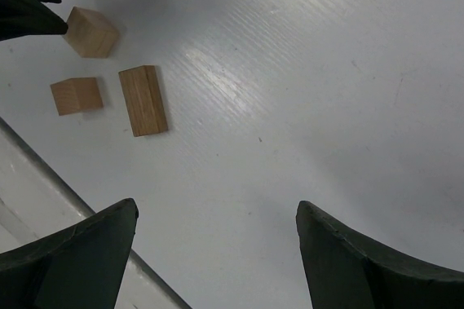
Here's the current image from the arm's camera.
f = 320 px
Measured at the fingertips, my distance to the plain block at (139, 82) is 173mm.
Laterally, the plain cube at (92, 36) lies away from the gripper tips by 109mm to the left.
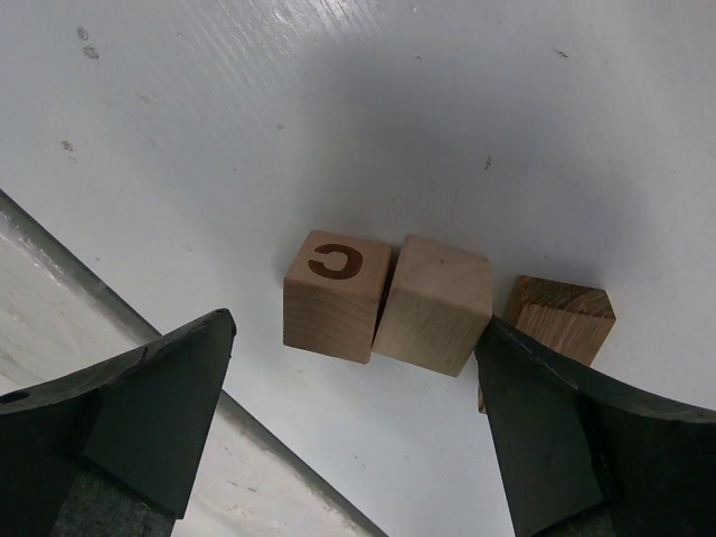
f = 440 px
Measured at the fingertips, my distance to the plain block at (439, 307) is 33mm.
